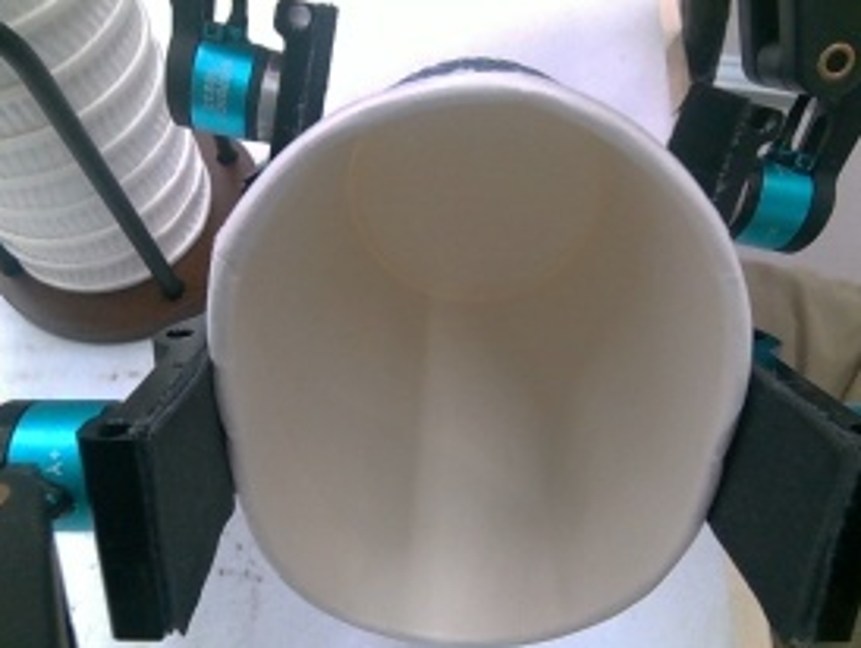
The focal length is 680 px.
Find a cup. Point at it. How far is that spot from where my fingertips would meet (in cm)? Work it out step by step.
Where the fingertips would meet: at (458, 389), depth ≈ 11.2 cm
Cup: at (476, 312), depth ≈ 14.2 cm
Ahead = object depth − fingertip depth = 14.2 − 11.2 = 3.0 cm
Right of the fingertips ≈ 0.6 cm
Down from the fingertips ≈ -1.4 cm
Straight-line distance = √(ahead² + right² + down²) = √(3.0² + 0.6² + (-1.4)²) = 3.4 cm
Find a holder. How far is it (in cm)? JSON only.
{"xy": [89, 316], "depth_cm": 24.2}
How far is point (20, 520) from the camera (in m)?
0.06
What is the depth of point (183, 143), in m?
0.23
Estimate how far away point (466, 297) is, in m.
0.14
